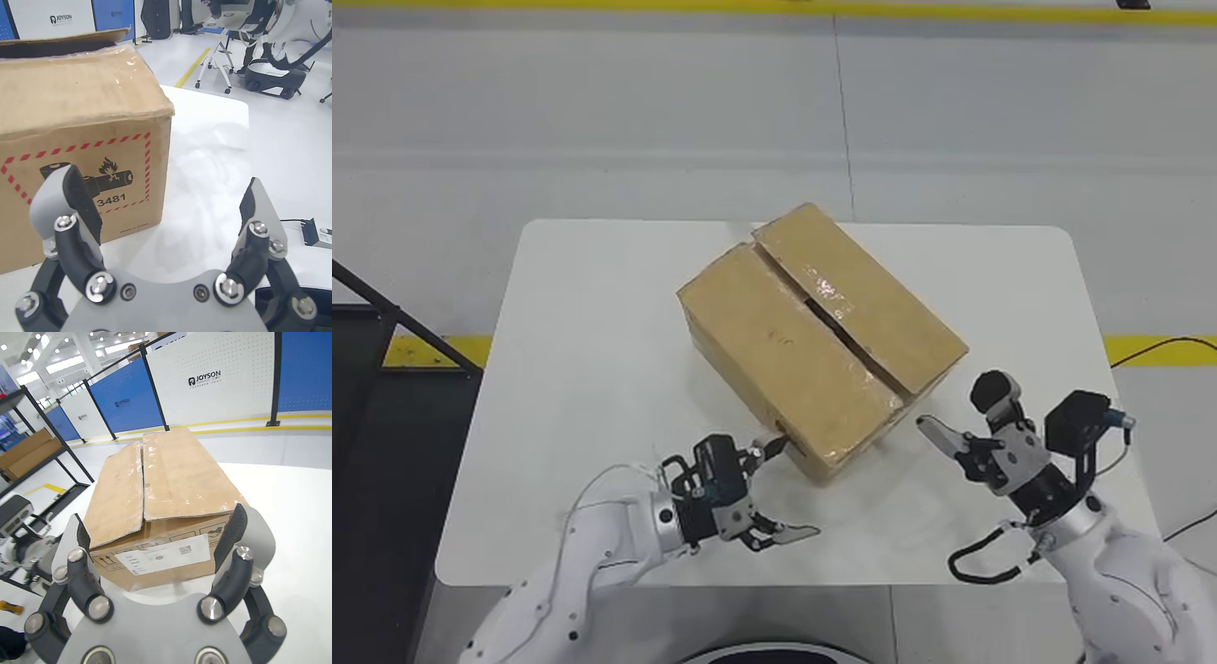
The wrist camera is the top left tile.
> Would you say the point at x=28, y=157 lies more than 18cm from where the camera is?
no
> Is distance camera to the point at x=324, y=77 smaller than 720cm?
yes
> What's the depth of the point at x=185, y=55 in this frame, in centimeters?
roughly 358.1cm
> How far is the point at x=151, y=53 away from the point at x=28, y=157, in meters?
roughly 4.245m
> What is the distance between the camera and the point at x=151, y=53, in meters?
roughly 3.638m
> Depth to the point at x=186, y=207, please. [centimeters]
roughly 26.2cm
